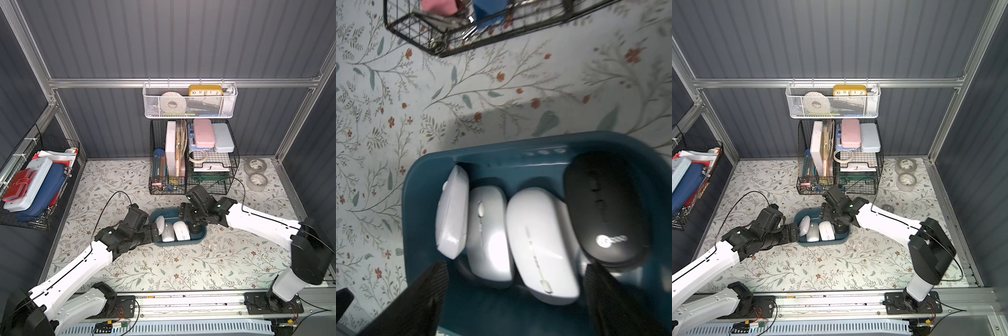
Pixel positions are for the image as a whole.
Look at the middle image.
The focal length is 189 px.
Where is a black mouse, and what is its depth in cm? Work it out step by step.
Position in the image: (605, 212)
Endpoints: (572, 225), (639, 199)
Span in pixels = √((639 - 572)² + (225 - 199)²) = 72 px
True span ≈ 5.9 cm
Depth = focal length × true span / span in pixels = 189 × 5.9 / 72 = 15.5 cm
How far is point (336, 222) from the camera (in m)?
0.39
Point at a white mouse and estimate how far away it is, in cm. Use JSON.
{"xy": [540, 245], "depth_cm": 17.7}
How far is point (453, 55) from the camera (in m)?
0.26
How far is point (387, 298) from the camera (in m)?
0.33
